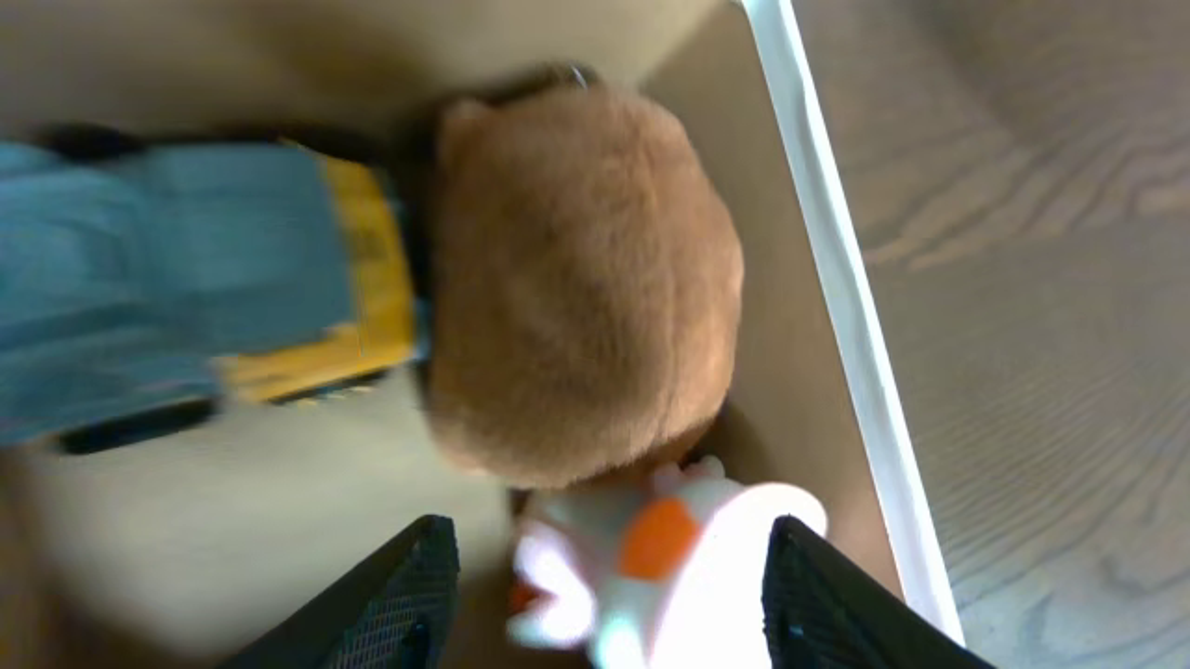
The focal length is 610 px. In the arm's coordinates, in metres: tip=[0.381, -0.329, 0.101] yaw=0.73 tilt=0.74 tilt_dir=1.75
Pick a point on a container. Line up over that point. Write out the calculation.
Container: pixel (205, 523)
Spot straight below the gripper: (447, 489)
Offset right in the image: about -0.065 m
Offset up in the image: about -0.008 m
Image right, in the arm's axes = (cos(yaw), sin(yaw)) = (cos(0.73), sin(0.73)) = (0.745, 0.667)
Image up, in the arm's axes = (-sin(yaw), cos(yaw)) = (-0.667, 0.745)
Move = offset right * image right + offset up * image up = -0.065 * (0.745, 0.667) + (-0.008) * (-0.667, 0.745) = (-0.043, -0.049) m
Goal = tip + move = (0.381, -0.329) + (-0.043, -0.049) = (0.338, -0.378) m
Length of the move = sqrt((-0.043)^2 + (-0.049)^2) = 0.065 m
Lined up before the move (within 0.02 m)? 0.065 >= 0.02, so no
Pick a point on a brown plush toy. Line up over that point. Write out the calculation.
Brown plush toy: pixel (588, 261)
Spot straight below the gripper: (447, 489)
Offset right in the image: about 0.007 m
Offset up in the image: about 0.053 m
Image right, in the arm's axes = (cos(yaw), sin(yaw)) = (cos(0.73), sin(0.73)) = (0.745, 0.667)
Image up, in the arm's axes = (-sin(yaw), cos(yaw)) = (-0.667, 0.745)
Move = offset right * image right + offset up * image up = 0.007 * (0.745, 0.667) + 0.053 * (-0.667, 0.745) = (-0.030, 0.044) m
Goal = tip + move = (0.381, -0.329) + (-0.030, 0.044) = (0.351, -0.285) m
Length of the move = sqrt((-0.030)^2 + 0.044^2) = 0.053 m
Lined up before the move (within 0.02 m)? 0.053 >= 0.02, so no
